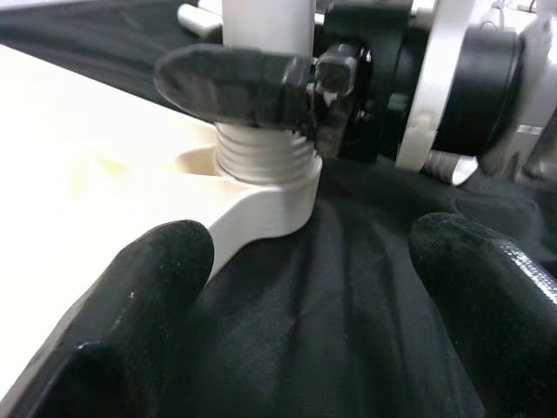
Out of the point at column 311, row 311 and the point at column 453, row 232, which one is the farther away?
=> The point at column 311, row 311
Which one is less deep in the scene, the point at column 444, row 313 or the point at column 456, row 129?
=> The point at column 444, row 313
Which is nearer in depth, the point at column 472, row 42 or the point at column 294, row 259?
=> The point at column 472, row 42
